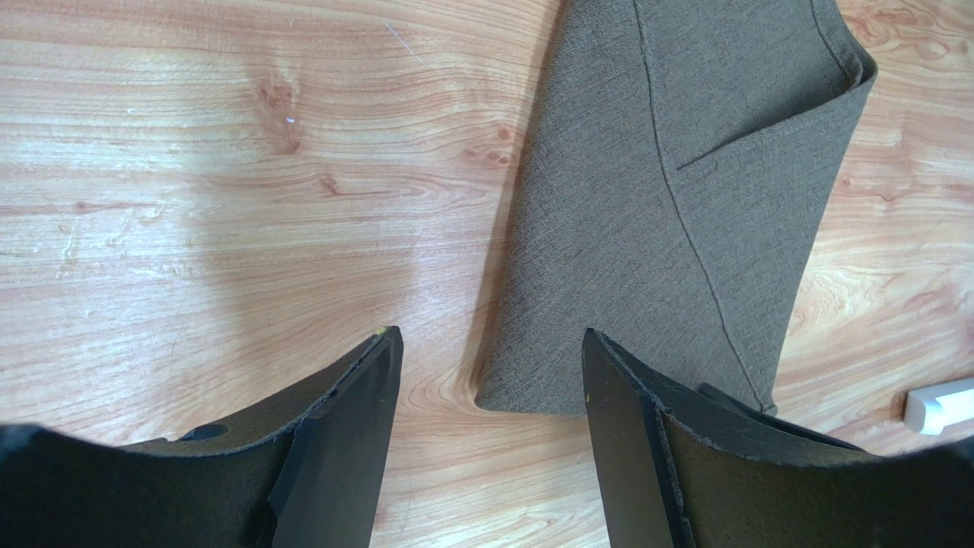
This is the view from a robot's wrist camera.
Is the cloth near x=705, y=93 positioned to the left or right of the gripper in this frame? That's right.
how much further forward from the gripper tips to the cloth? 0.171 m forward.
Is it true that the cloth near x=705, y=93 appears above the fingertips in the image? Yes.
